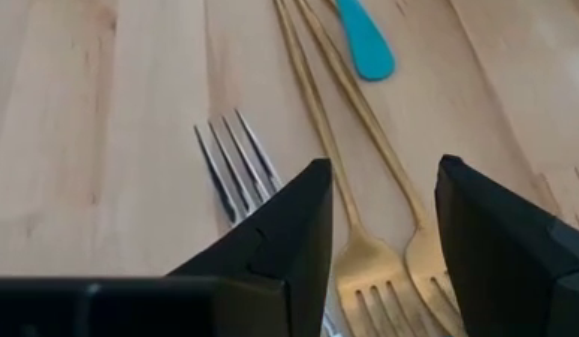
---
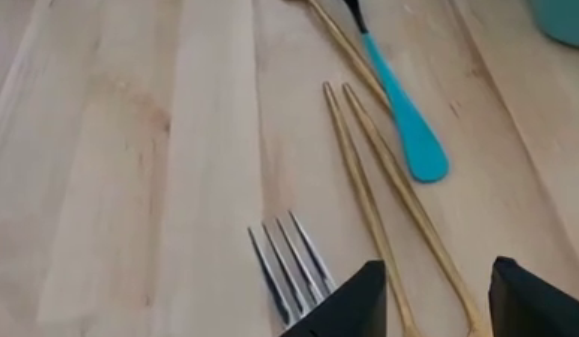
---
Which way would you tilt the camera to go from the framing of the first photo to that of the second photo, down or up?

up

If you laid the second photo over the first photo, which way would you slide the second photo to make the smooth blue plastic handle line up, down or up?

up

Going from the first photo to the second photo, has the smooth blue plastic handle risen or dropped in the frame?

dropped

